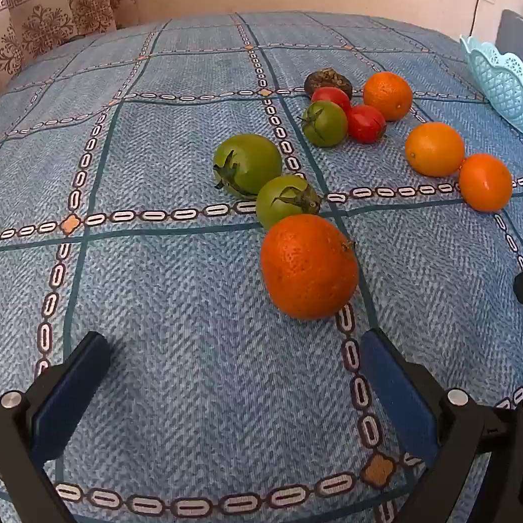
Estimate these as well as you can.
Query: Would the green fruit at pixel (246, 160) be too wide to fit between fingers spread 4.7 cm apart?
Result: No
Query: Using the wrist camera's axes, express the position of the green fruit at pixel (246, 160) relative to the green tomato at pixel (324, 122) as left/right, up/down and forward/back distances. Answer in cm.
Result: Left: 4.8 cm, down: 3.4 cm, back: 2.8 cm
